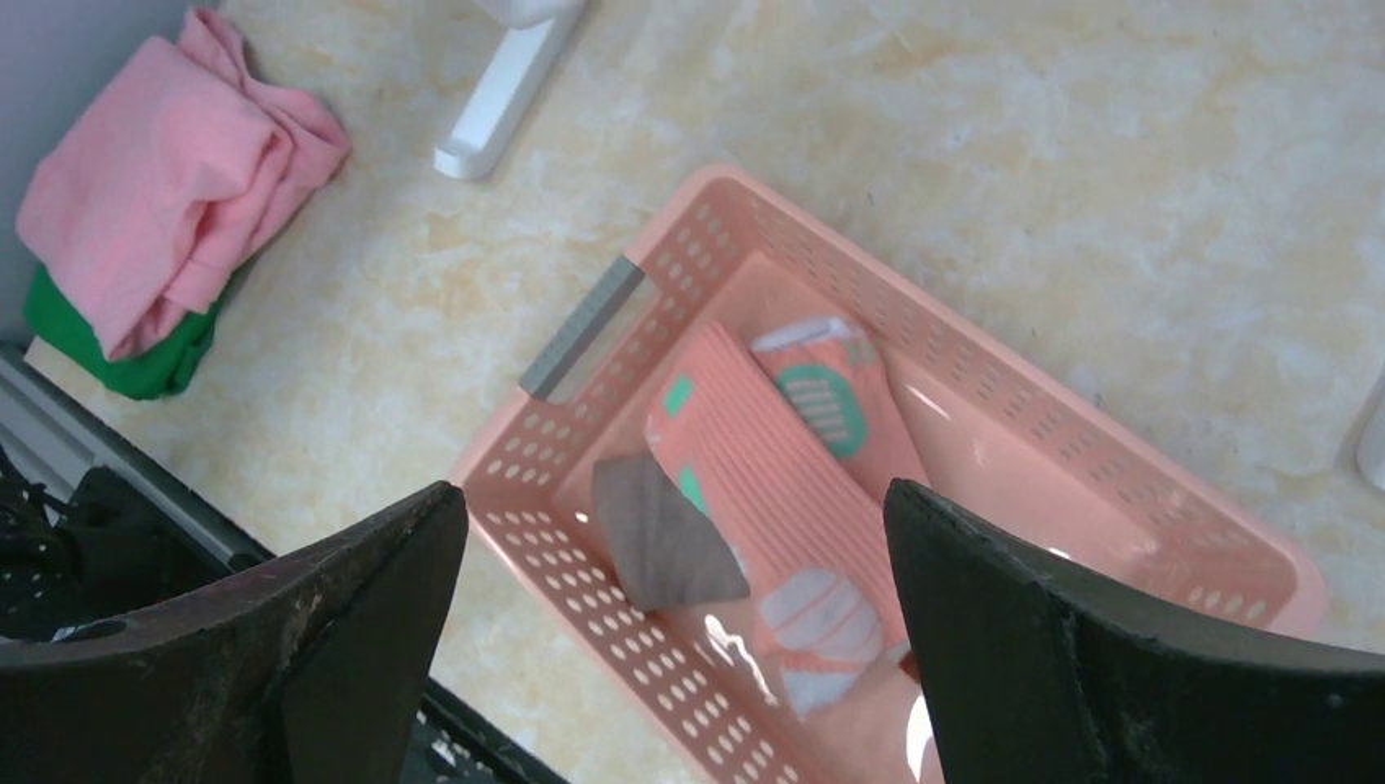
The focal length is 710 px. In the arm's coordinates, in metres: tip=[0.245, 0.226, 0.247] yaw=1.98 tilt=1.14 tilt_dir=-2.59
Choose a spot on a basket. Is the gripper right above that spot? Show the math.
Basket: pixel (734, 260)
Where the gripper would land: (794, 539)
Gap right in the picture ≈ -0.033 m
Gap up in the picture ≈ 0.154 m
Picture right, in the arm's axes = (cos(yaw), sin(yaw)) = (cos(1.98), sin(1.98)) = (-0.398, 0.917)
Picture up, in the arm's axes = (-sin(yaw), cos(yaw)) = (-0.917, -0.398)
Move = gap right × picture right + gap up × picture up = -0.033 × (-0.398, 0.917) + 0.154 × (-0.917, -0.398) = (-0.128, -0.092) m
Target = tip + move = (0.245, 0.226) + (-0.128, -0.092) = (0.117, 0.134) m
Length of the move = √((-0.128)² + (-0.092)²) = 0.158 m
Lined up (within 0.02 m)? 0.158 ≥ 0.02, so no
